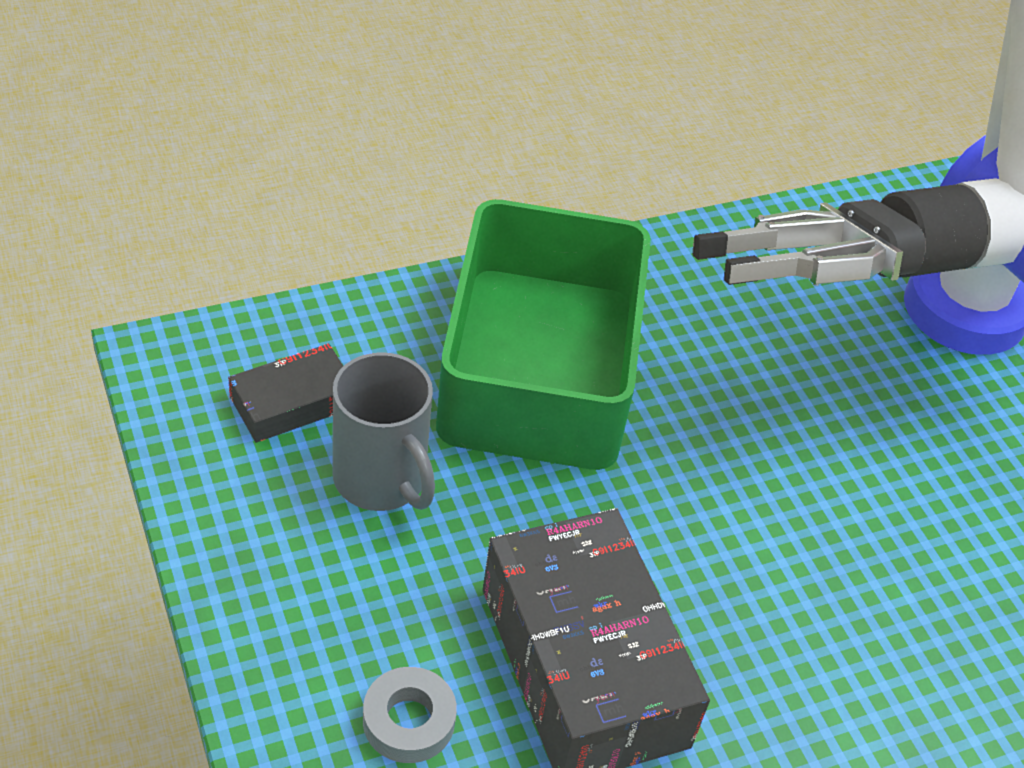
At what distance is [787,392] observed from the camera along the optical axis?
1.278m

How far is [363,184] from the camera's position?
2.390 meters

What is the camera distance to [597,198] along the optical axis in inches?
95.32

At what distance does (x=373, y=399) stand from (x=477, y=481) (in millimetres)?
107

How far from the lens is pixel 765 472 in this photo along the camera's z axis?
3.989ft

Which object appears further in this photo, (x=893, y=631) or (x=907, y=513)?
(x=907, y=513)

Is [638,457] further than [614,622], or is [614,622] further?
[638,457]

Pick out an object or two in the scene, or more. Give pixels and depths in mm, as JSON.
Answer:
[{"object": "mug", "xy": [382, 450], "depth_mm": 1097}, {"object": "box", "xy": [286, 392], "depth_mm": 1189}]

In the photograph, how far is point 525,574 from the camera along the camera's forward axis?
41.04 inches

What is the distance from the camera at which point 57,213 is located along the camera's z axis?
2.279 m

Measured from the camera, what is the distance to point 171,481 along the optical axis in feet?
3.784

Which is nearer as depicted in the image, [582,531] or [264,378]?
[582,531]

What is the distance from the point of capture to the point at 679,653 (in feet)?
3.317

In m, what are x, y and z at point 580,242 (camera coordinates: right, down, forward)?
(0.060, -0.125, 1.300)

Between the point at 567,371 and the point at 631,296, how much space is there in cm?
10.3

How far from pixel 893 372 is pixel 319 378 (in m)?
0.506

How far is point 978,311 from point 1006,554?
243 mm

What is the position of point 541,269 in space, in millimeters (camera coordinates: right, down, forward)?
(27, -103, 1330)
